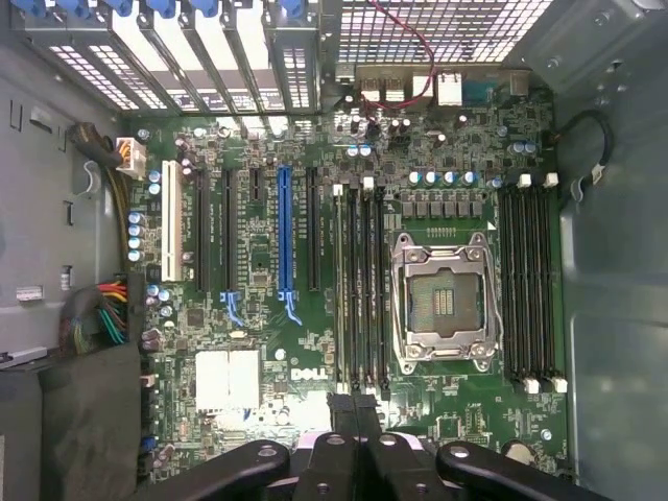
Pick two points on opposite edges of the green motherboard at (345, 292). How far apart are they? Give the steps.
Real span ≈ 30.3 cm
Endpoints: (147, 302), (560, 282)
Apparent span = sqrt((560 - 147)^2 + (302 - 282)^2) = 413 px
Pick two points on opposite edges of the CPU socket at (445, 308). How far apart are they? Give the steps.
Real span ≈ 8.2 cm
Endpoints: (444, 246), (447, 359)
Apparent span = sqrt((447 - 444)^2 + (359 - 246)^2) = 113 px
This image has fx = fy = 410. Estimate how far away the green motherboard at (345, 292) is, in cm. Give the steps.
Distance from the camera = focal length * real span / apparent span = 410 * 30.3 / 413 = 30.1 cm
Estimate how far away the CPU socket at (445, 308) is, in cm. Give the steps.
Distance from the camera = focal length * real span / apparent span = 410 * 8.2 / 113 = 29.8 cm
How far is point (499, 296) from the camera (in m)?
0.30
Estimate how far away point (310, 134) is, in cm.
30.9
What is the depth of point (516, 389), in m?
0.29
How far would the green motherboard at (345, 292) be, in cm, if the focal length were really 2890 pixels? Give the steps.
Distance from the camera = focal length * real span / apparent span = 2890 * 30.3 / 413 = 212.0 cm
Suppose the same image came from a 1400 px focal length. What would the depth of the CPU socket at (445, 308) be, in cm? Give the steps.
Distance from the camera = focal length * real span / apparent span = 1400 * 8.2 / 113 = 101.6 cm
